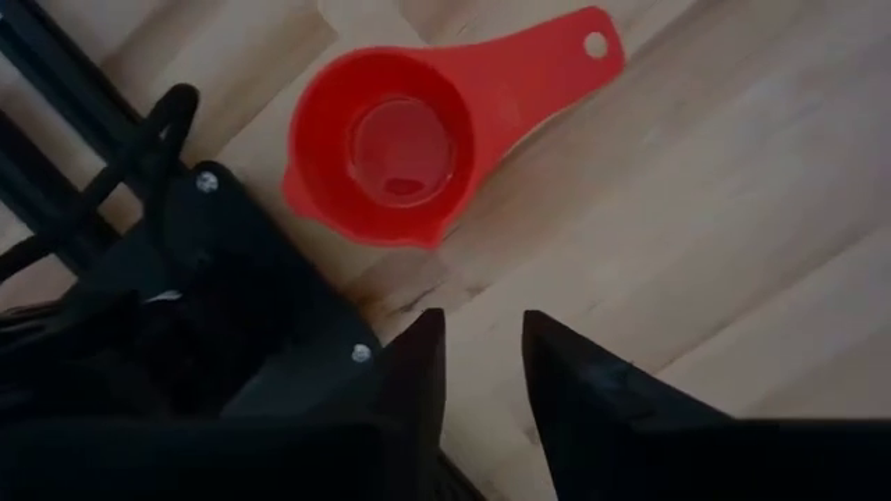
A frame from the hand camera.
[request] Compared with the jaws, is the red measuring cup on the left or the right?
[reply] I'd say left.
[request] Is the gripper going to be short of the red measuring cup even after moving 8 cm in the direction it points? Return a boolean.
[reply] True
